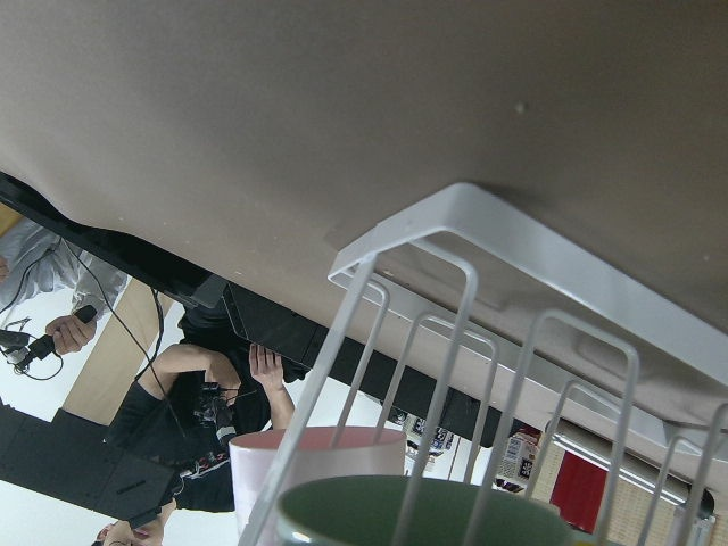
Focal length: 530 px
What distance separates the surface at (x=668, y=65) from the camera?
about 7.9 centimetres
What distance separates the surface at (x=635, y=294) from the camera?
about 15.1 centimetres
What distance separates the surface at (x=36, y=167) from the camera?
about 38.0 centimetres
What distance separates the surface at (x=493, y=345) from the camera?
about 27.9 centimetres
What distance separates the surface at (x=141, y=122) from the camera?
about 19.9 centimetres
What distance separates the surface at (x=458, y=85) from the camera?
about 10.3 centimetres
